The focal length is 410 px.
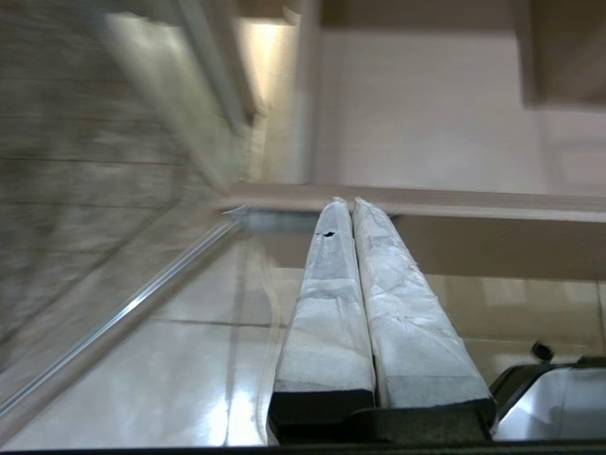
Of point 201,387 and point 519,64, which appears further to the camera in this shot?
point 201,387

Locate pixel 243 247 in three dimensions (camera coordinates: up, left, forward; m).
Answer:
(-0.032, 0.093, 0.650)

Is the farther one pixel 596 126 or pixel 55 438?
pixel 55 438

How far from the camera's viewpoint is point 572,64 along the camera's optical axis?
1.229 ft

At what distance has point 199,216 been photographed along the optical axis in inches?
24.81

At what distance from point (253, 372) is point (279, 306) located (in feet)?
0.339

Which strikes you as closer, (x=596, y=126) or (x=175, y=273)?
(x=596, y=126)

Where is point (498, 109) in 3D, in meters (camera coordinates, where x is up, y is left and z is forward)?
(0.126, -0.209, 0.435)

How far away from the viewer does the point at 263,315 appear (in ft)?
2.047

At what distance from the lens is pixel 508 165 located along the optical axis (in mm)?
423

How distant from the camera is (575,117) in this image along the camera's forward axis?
0.429 metres

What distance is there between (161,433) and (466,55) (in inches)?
24.82

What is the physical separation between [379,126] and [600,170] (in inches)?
9.12

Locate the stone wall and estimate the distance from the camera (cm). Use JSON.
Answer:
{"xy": [23, 189], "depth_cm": 67.0}

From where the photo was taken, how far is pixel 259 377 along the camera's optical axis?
60.2cm

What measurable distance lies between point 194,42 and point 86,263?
1.257 feet

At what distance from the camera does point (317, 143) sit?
0.436 m

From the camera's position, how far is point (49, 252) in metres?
0.642
